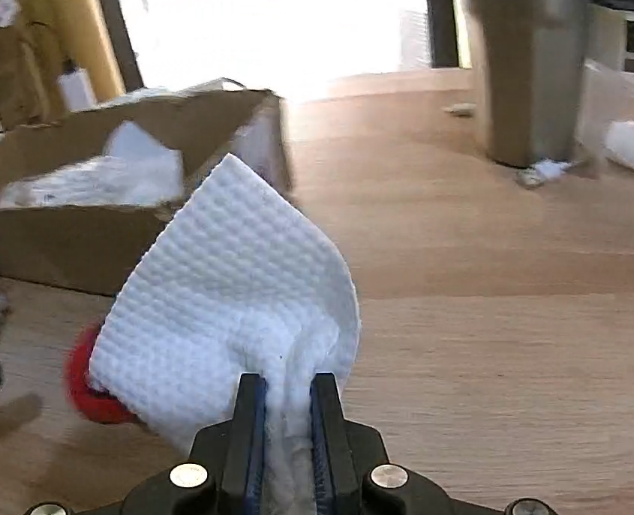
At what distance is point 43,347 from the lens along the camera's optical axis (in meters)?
0.22

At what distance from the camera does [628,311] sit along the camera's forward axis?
178mm

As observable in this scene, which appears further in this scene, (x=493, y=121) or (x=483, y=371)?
(x=493, y=121)

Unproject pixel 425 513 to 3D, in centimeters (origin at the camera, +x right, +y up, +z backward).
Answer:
(1.9, -4.3, -6.8)

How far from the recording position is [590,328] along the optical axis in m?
0.18

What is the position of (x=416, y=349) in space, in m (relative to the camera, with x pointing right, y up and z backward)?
(0.042, -0.038, -0.187)

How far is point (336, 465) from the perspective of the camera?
82mm

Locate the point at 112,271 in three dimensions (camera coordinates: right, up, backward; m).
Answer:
(-0.104, -0.007, -0.220)

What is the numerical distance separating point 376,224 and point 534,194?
0.10m

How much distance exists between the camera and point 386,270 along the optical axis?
228 millimetres

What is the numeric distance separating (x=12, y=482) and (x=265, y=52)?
1.91 m

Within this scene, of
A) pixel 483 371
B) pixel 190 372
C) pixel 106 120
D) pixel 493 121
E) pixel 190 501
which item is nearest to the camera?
pixel 190 501

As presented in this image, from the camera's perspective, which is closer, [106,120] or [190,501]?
[190,501]

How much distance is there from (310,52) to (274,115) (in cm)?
168.8

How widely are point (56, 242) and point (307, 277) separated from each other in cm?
16.3

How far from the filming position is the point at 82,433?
0.17 m

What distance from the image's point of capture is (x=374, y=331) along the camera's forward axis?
0.20 m

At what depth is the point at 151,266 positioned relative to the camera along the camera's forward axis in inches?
5.04

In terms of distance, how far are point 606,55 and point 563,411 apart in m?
1.12

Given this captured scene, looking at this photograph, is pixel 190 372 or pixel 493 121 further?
pixel 493 121

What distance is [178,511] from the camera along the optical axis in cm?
6.7

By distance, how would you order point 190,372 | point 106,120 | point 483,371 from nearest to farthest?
point 190,372 < point 483,371 < point 106,120

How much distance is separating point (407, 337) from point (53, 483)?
16.3 centimetres
